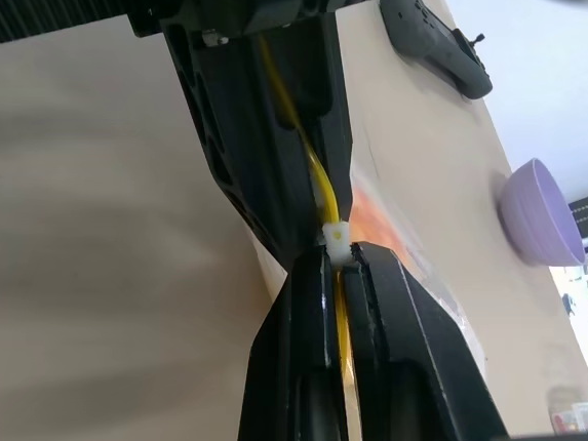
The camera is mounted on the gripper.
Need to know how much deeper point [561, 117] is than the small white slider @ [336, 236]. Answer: 0.538 metres
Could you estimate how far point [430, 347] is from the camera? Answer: 0.062 metres
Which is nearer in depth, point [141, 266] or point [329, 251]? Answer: point [329, 251]
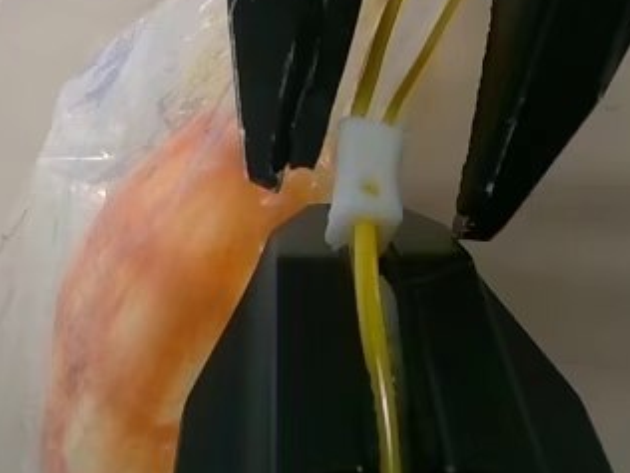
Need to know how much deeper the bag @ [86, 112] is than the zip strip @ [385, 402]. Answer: 0.182 metres
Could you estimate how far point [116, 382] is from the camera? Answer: 0.138 metres
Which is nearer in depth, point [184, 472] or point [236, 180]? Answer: point [184, 472]
